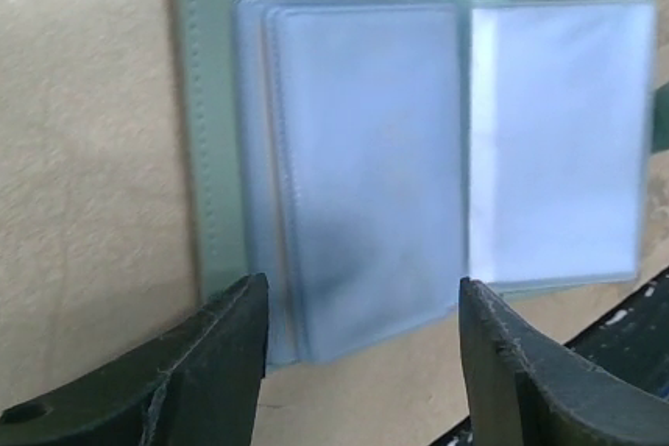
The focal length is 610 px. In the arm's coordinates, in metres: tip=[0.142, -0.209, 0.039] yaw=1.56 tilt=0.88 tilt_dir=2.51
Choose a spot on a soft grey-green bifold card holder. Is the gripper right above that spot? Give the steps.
Soft grey-green bifold card holder: at (396, 141)
Spot straight below the gripper: (327, 272)
Error right in the picture ≈ 0.021 m
Error up in the picture ≈ 0.034 m
Picture right, in the arm's axes = (cos(yaw), sin(yaw)) = (cos(1.56), sin(1.56)) = (0.011, 1.000)
Picture up, in the arm's axes = (-sin(yaw), cos(yaw)) = (-1.000, 0.011)
Move = error right × picture right + error up × picture up = 0.021 × (0.011, 1.000) + 0.034 × (-1.000, 0.011) = (-0.034, 0.021) m
Goal = tip + move = (0.142, -0.209) + (-0.034, 0.021) = (0.108, -0.188) m
Distance to move = √((-0.034)² + 0.021²) = 0.040 m
Lined up (within 0.02 m)? 0.040 ≥ 0.02, so no
